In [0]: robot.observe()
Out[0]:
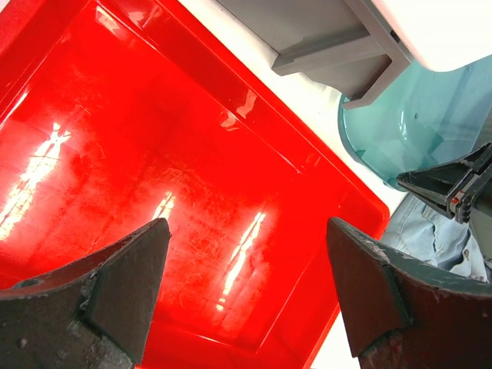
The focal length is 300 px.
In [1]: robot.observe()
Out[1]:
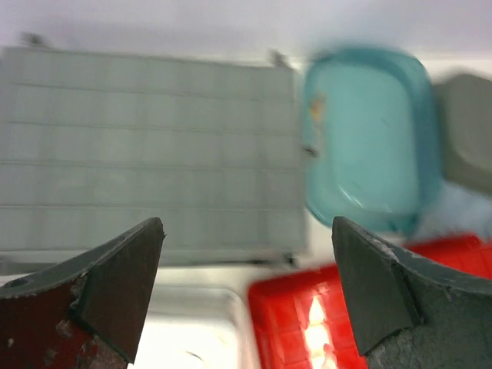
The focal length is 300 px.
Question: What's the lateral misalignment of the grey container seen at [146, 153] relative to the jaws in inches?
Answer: 4.6in to the left

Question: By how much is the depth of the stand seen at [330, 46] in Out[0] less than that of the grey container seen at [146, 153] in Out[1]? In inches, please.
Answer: 2.8in

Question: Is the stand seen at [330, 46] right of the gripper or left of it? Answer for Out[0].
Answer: right

